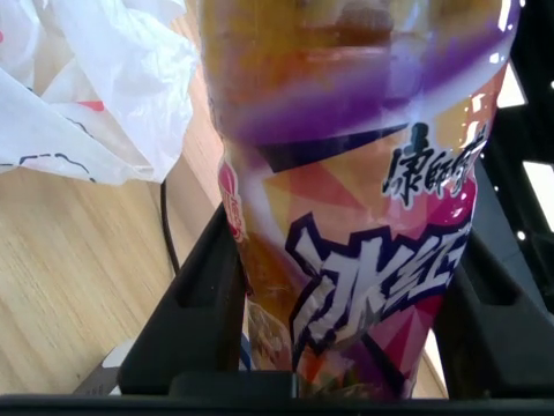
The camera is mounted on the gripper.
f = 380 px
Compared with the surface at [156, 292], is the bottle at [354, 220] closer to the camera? yep
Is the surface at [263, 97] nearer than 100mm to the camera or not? yep
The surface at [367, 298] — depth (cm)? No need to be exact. I'd say 8cm.
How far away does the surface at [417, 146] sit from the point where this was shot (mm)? Depth: 60mm.
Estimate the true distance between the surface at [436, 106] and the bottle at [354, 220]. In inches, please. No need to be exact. Somewhere around 1in.
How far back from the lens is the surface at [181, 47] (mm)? The surface at [181, 47] sits about 247mm away.
